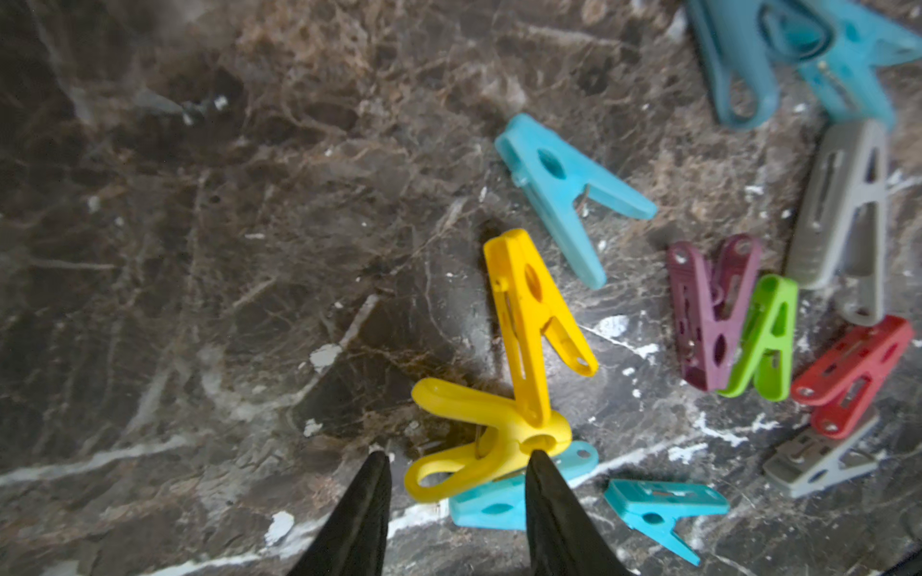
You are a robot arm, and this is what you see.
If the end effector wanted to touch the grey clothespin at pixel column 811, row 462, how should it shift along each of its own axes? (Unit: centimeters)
right: 16.0 cm, down: 4.3 cm, forward: 3.3 cm
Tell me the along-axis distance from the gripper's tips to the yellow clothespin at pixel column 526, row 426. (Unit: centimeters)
approximately 1.1 cm
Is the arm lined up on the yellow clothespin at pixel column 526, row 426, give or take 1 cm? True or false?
false
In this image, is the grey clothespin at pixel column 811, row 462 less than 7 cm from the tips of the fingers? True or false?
false
